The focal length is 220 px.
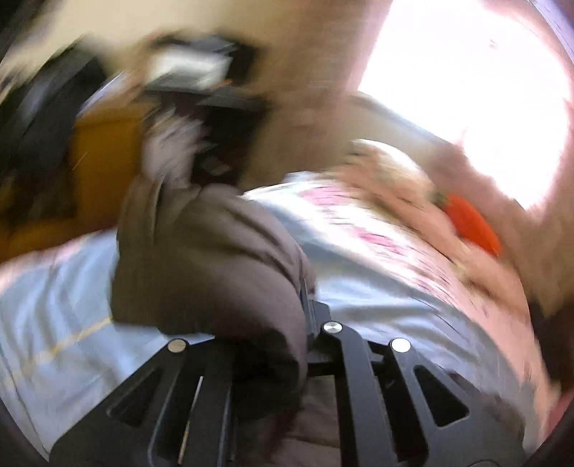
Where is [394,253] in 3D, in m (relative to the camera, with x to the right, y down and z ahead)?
(0.308, 0.058, 0.586)

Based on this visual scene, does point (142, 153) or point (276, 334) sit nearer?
point (276, 334)

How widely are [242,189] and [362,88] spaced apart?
108.6 centimetres

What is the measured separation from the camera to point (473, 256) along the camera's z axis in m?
0.67

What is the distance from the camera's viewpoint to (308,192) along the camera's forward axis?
2.316 ft

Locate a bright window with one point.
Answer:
(467, 89)

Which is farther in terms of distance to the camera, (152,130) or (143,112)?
(152,130)

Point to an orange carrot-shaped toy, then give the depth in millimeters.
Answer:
(471,223), 794 millimeters

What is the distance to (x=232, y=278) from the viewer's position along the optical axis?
0.241 feet

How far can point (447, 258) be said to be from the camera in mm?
720

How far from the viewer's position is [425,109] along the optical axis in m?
0.93

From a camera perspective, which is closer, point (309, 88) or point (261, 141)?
point (309, 88)

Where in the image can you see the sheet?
(53,305)

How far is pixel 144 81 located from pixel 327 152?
3.520 feet

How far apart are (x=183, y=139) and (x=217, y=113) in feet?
1.27

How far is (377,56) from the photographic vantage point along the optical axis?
0.96 m

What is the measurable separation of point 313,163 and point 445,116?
32.95 inches

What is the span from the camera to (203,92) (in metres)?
0.87

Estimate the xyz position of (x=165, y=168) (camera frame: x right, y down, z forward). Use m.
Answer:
(-0.654, -0.347, 1.027)

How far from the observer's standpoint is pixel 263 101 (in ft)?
3.98
